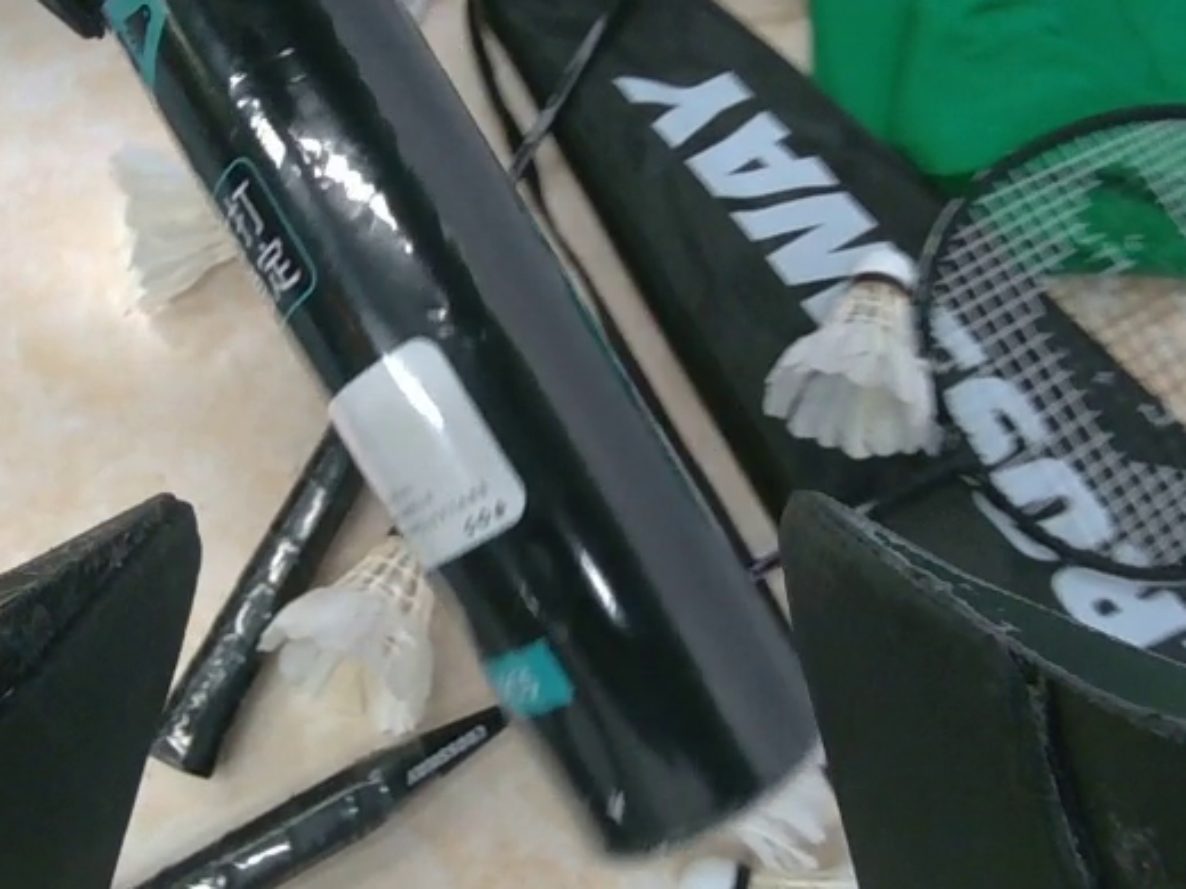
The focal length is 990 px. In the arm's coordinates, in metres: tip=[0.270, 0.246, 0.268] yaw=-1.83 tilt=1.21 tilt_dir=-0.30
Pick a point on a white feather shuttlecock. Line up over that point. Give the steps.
White feather shuttlecock: at (354, 623)
Going straight down, the gripper lands at: (469, 569)
Gap right in the image: about -0.030 m
Gap up in the image: about 0.005 m (measured in the arm's xy plane; from this camera angle, the point appears below the landing spot)
Image right, in the arm's axes = (cos(yaw), sin(yaw)) = (cos(-1.83), sin(-1.83)) = (-0.256, -0.967)
Image up, in the arm's axes = (-sin(yaw), cos(yaw)) = (0.967, -0.256)
Move = gap right * image right + gap up * image up = -0.030 * (-0.256, -0.967) + 0.005 * (0.967, -0.256) = (0.013, 0.028) m
Target = tip + move = (0.270, 0.246) + (0.013, 0.028) = (0.283, 0.274) m
Length of the move = sqrt(0.013^2 + 0.028^2) = 0.031 m
Lined up before the move (within 0.02 m)? 0.031 >= 0.02, so no
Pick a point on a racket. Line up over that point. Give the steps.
Racket: at (1168, 299)
Going straight down, the gripper lands at: (469, 569)
Gap right in the image: about 0.318 m
Gap up in the image: about 0.147 m
Image right, in the arm's axes = (cos(yaw), sin(yaw)) = (cos(-1.83), sin(-1.83)) = (-0.256, -0.967)
Image up, in the arm's axes = (-sin(yaw), cos(yaw)) = (0.967, -0.256)
Move = gap right * image right + gap up * image up = 0.318 * (-0.256, -0.967) + 0.147 * (0.967, -0.256) = (0.061, -0.345) m
Target = tip + move = (0.270, 0.246) + (0.061, -0.345) = (0.331, -0.099) m
Length of the move = sqrt(0.061^2 + (-0.345)^2) = 0.350 m
Lined up before the move (within 0.02 m)? 0.350 >= 0.02, so no
